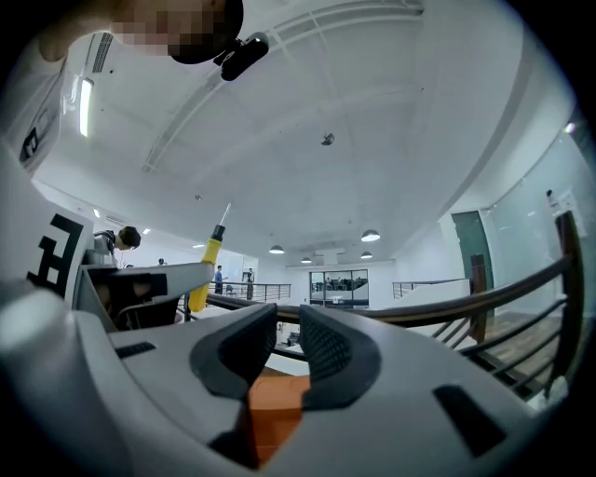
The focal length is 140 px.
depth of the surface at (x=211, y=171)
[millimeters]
Roughly 2777 millimeters.
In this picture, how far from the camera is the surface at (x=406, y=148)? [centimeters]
Roughly 197.1 centimeters.
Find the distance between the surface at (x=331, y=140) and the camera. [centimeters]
Roughly 152.8 centimeters.
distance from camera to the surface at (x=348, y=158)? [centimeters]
Roughly 245.3 centimeters.
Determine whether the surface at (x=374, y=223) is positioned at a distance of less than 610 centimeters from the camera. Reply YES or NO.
YES.
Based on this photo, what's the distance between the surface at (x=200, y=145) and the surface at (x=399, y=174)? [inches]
Roughly 168.7 inches.
